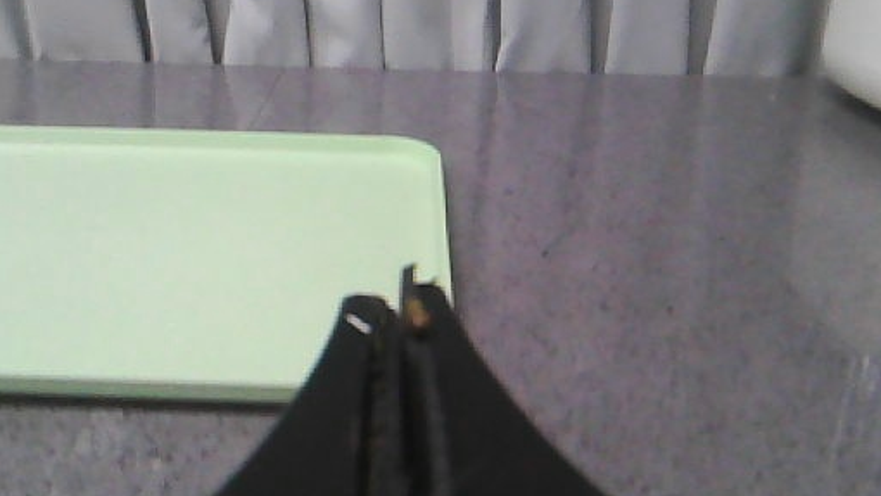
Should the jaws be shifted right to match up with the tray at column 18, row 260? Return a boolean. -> false
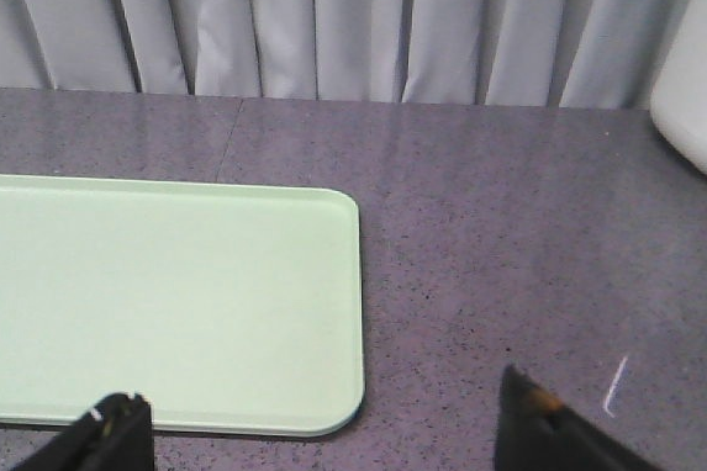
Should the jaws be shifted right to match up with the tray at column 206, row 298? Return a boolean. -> false
